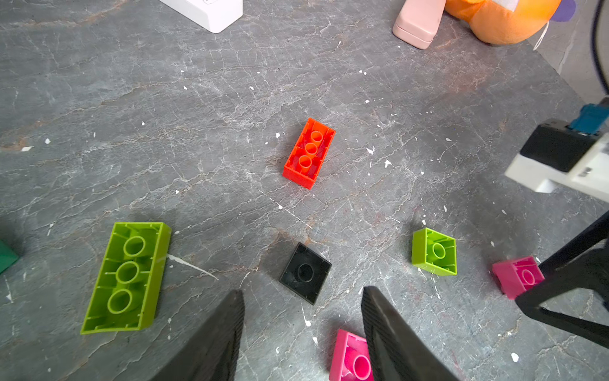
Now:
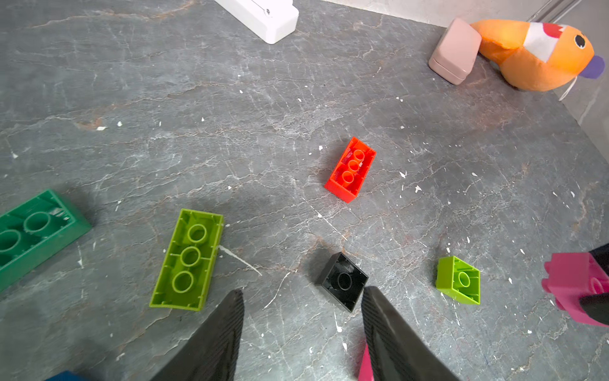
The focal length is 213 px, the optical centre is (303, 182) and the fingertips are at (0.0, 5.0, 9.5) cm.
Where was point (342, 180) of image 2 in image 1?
[299, 165]
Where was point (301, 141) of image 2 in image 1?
[256, 131]
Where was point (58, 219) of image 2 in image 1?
out of view
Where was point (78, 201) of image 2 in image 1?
[3, 231]
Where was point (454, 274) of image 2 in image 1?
[428, 247]
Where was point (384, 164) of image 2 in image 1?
[349, 142]
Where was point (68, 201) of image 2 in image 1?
out of view
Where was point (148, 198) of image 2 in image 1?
[85, 216]
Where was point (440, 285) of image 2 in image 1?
[415, 261]
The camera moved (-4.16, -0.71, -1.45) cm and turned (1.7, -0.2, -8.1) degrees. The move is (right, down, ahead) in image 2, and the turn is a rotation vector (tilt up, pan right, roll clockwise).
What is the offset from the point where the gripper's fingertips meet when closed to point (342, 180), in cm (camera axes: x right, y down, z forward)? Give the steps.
Match in image 1: (299, 165)
Lens distortion: small
Corrected for the turn = (299, 165) rotated by (-1.7, 0.2, 8.1) degrees = (302, 171)
Shift in x = 302 - 342 = -40 px
Pixels from centre = 302 - 303 = -1 px
Depth = (focal length · move right - pixels from centre · move ahead) / shift = (213 · (-4.16) - (-1) · (-1.45)) / (-40) = (-886.08 - 1.45) / (-40) = -887.53 / (-40) = 22.2 cm
Right of the camera = (x - centre x) · depth / focal length = (342 - 303) · 22.2 / 213 = 4.1 cm
Down from the camera = (y - centre y) · depth / focal length = (180 - 182) · 22.2 / 213 = -0.2 cm
Offset = (right, down, depth) - fingertips = (4.1, -0.2, 22.2) - (0.0, 5.0, 9.5) = (4.1, -5.2, 12.7) cm
Between the fingers? no
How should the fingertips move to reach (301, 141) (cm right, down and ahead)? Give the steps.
Match in image 1: (256, 131)
Lens distortion: small
Corrected for the turn = (256, 131) rotated by (-1.7, 0.2, 8.1) degrees = (264, 132)
Shift in x = 264 - 301 = -37 px
Pixels from centre = 264 - 303 = -39 px
Depth = (focal length · move right - pixels from centre · move ahead) / shift = (213 · (-4.16) - (-39) · (-1.45)) / (-37) = (-886.08 - 56.55) / (-37) = -942.63 / (-37) = 25.5 cm
Right of the camera ≈ -0.3 cm
Down from the camera ≈ -4.5 cm
Offset = (right, down, depth) - fingertips = (-0.3, -4.5, 25.5) - (0.0, 5.0, 9.5) = (-0.3, -9.5, 16.0) cm
Between the fingers? no
